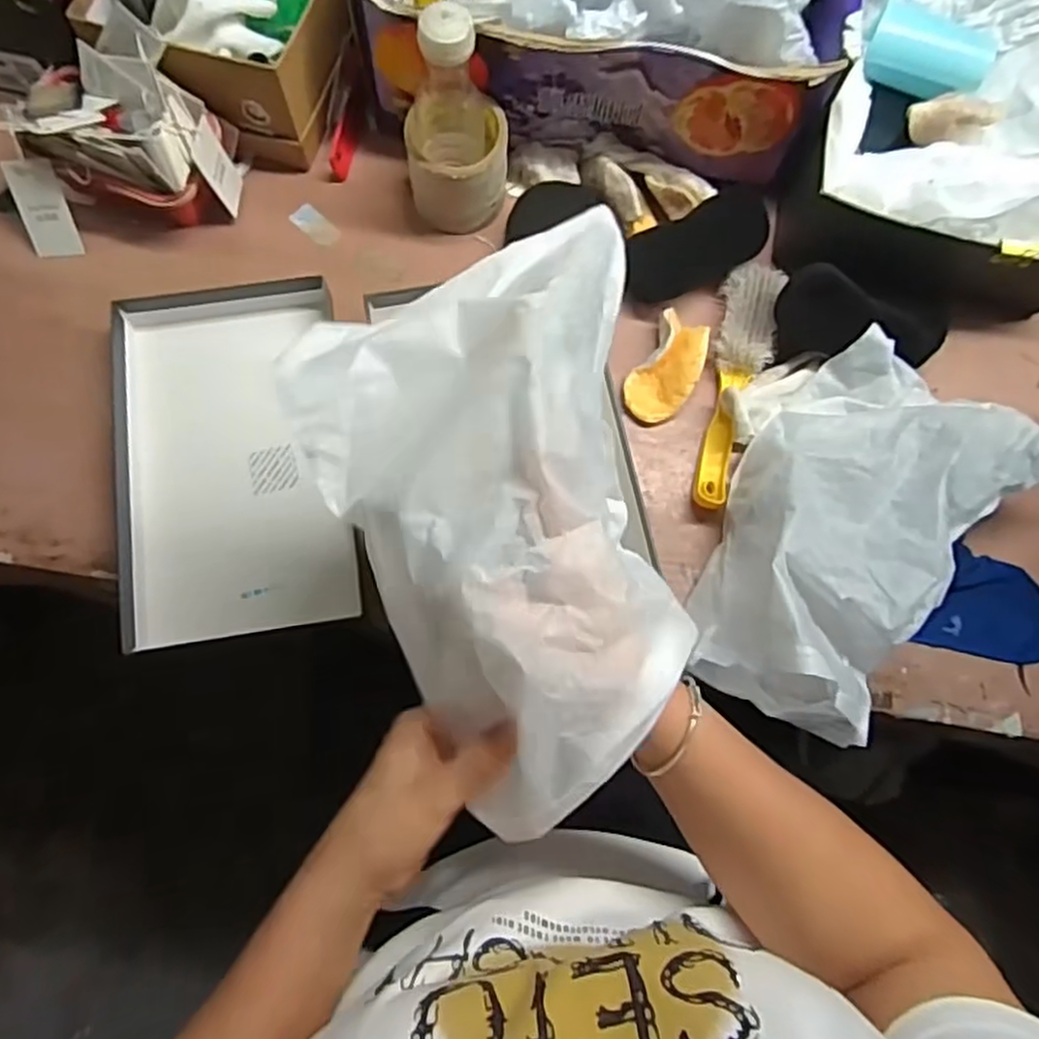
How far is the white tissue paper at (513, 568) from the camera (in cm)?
36.9
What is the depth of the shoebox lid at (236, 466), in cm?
60.3
